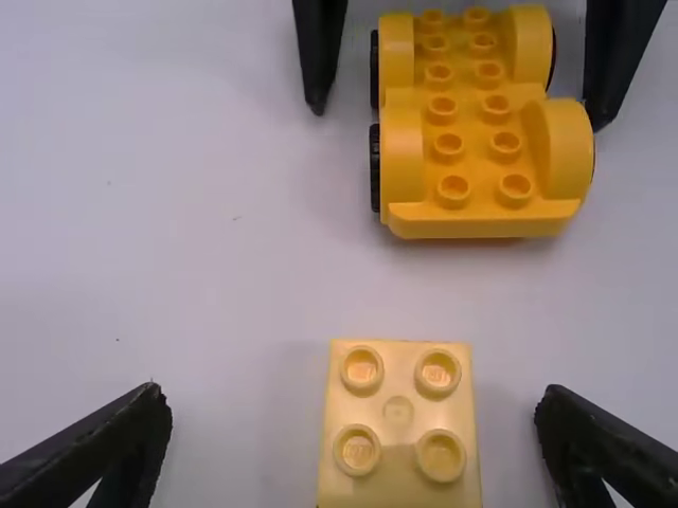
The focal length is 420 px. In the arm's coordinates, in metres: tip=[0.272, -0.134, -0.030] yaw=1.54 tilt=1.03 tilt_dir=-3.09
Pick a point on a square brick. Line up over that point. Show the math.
Square brick: at (399, 411)
Going straight down, the gripper lands at: (350, 407)
Gap right in the image ≈ 0.011 m
Gap up in the image ≈ -0.003 m
Image right, in the arm's axes = (cos(yaw), sin(yaw)) = (cos(1.54), sin(1.54)) = (0.031, 1.000)
Image up, in the arm's axes = (-sin(yaw), cos(yaw)) = (-1.000, 0.031)
Move = gap right * image right + gap up * image up = 0.011 * (0.031, 1.000) + (-0.003) * (-1.000, 0.031) = (0.003, 0.011) m
Goal = tip + move = (0.272, -0.134) + (0.003, 0.011) = (0.275, -0.123) m
Length of the move = sqrt(0.003^2 + 0.011^2) = 0.011 m
Lined up to begin with (within 0.02 m)? 0.011 < 0.02, so yes
